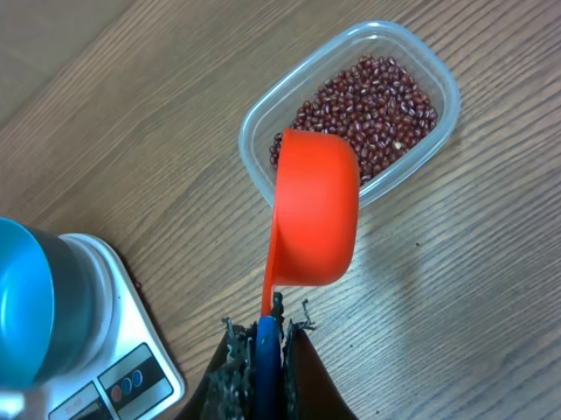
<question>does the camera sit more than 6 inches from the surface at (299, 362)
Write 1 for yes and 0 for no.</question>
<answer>0</answer>
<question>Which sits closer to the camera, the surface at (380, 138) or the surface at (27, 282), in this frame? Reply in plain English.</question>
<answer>It's the surface at (380, 138).</answer>
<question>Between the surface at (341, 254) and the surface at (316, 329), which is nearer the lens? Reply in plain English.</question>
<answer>Pretty sure it's the surface at (341, 254).</answer>
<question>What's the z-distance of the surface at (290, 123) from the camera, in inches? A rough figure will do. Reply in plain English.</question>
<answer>Looks like 13 inches.</answer>
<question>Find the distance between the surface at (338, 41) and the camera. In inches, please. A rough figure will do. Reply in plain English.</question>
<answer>The depth is 11 inches.</answer>
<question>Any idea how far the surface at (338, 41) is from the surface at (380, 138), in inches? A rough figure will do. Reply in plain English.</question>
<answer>I'd say 3 inches.</answer>
